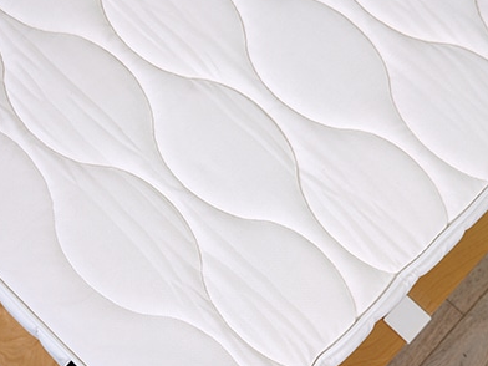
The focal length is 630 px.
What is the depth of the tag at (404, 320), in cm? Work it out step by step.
Endpoints: (420, 306), (395, 332)
Real size ≈ 4.9 cm
Size in pixels = √((420 − 395)² + (332 − 306)²) = 36 px
Distance from the camera = focal length × real size / size in pixels = 630 × 4.9 / 36 = 85.8 cm
